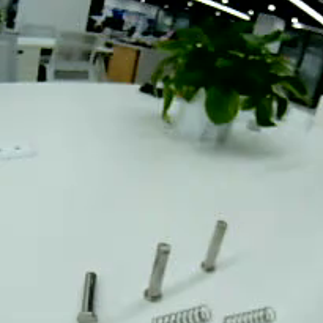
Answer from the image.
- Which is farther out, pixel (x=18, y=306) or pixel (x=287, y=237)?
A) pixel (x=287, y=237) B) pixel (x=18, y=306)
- A)
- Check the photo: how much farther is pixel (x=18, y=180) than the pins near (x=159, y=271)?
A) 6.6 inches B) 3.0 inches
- A)
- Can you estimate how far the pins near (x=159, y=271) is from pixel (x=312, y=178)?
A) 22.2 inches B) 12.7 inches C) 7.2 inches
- A)
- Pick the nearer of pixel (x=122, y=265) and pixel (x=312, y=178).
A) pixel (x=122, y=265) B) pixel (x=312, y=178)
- A)
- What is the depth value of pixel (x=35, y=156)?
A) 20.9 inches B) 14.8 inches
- A)
